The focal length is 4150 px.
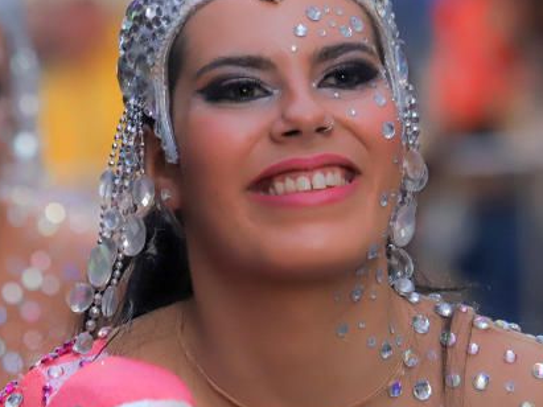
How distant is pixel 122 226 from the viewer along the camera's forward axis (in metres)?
4.71

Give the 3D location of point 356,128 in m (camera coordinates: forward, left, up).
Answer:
(4.42, -0.09, 0.08)

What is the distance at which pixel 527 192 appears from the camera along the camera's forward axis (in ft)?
50.0

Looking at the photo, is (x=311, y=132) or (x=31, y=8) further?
(x=31, y=8)

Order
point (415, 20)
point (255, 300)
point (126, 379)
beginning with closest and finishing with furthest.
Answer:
point (126, 379)
point (255, 300)
point (415, 20)

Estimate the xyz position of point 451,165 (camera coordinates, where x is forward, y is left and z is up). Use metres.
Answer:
(15.04, -0.65, 0.14)

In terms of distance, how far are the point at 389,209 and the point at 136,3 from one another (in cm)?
40

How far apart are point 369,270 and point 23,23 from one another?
10.3 feet

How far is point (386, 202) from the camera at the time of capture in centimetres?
448

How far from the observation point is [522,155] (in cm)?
1578

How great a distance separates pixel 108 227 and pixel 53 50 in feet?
38.3

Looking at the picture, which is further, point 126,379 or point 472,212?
point 472,212

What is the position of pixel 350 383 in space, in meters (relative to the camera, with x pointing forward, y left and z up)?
(4.54, -0.09, -0.20)

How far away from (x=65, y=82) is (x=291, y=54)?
11.8m

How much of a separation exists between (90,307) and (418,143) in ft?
1.39

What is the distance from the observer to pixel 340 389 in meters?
4.53

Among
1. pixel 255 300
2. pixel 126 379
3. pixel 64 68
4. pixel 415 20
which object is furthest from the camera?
pixel 64 68

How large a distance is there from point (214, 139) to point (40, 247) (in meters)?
2.92

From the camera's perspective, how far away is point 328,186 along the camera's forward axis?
436cm

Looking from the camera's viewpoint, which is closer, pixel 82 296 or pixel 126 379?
pixel 126 379

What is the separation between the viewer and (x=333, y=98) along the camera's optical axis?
14.6ft

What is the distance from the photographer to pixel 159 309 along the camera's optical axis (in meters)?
4.78

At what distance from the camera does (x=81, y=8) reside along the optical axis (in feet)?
53.8
